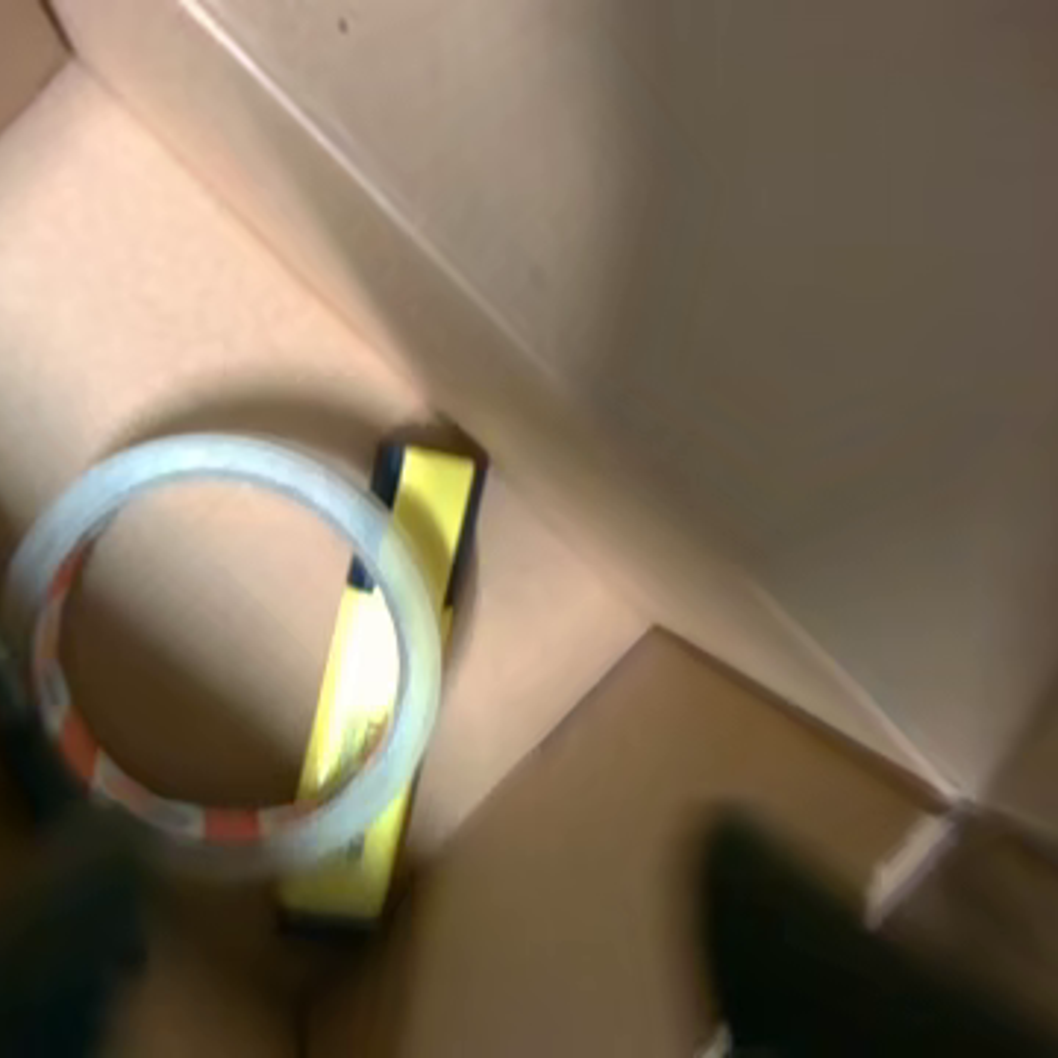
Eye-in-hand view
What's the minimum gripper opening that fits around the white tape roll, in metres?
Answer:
0.085
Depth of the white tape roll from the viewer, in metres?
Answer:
0.202
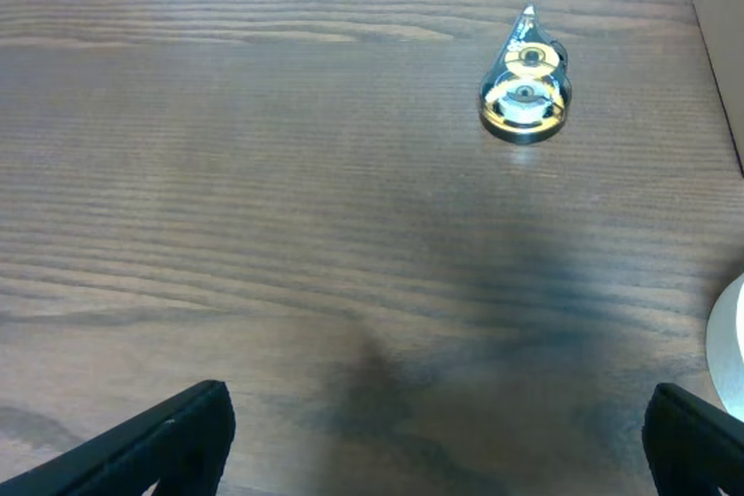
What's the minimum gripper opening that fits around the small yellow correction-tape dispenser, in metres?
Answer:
0.044
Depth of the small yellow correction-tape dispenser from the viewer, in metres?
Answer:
0.227
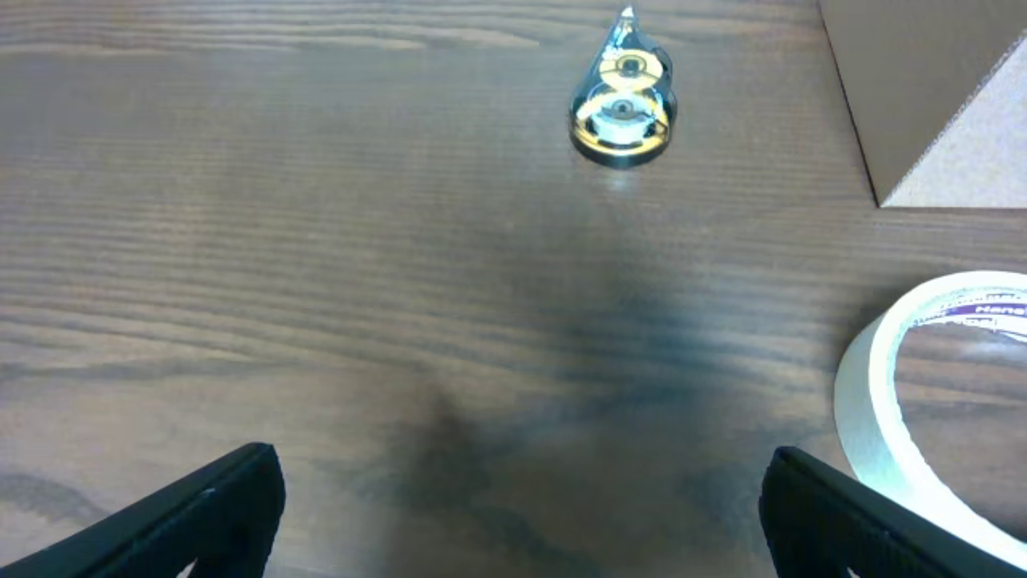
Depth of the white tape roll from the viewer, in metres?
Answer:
0.166
